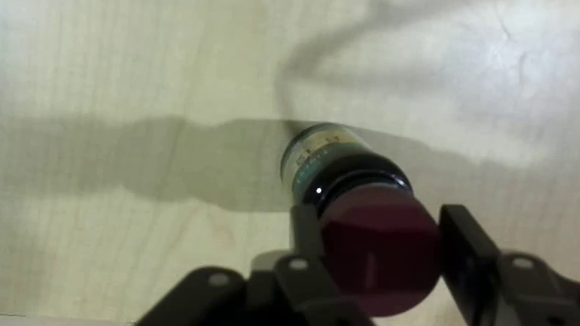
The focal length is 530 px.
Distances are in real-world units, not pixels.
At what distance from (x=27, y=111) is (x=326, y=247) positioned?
16.1 centimetres

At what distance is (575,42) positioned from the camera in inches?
10.83

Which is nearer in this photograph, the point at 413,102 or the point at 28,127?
the point at 28,127

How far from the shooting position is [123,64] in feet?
0.81

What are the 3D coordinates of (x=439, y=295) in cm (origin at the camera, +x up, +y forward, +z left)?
(-7.6, 30.1, -8.5)

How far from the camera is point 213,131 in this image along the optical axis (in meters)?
0.26

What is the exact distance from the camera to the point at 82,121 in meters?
0.25

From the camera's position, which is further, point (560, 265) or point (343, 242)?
point (560, 265)

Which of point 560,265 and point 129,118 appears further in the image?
point 560,265

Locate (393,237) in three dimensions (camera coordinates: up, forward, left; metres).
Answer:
(-0.023, 0.166, -0.032)

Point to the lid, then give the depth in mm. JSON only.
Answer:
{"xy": [380, 251], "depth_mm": 166}

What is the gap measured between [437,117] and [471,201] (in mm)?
52

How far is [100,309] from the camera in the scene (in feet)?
0.90

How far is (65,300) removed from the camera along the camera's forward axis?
10.68 inches

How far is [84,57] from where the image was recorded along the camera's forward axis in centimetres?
24.4

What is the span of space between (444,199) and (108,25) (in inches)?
7.43

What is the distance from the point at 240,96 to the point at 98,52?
2.64 inches

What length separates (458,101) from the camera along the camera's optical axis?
0.899 feet
